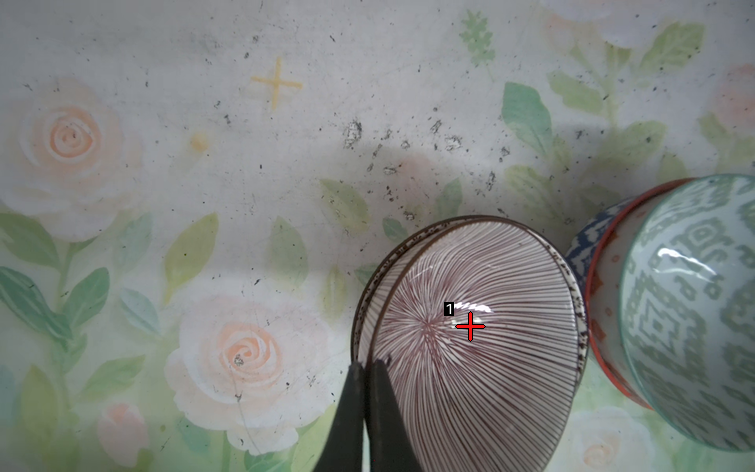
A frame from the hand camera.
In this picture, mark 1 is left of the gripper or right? right
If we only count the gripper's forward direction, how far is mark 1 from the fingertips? Still 4.0 centimetres.
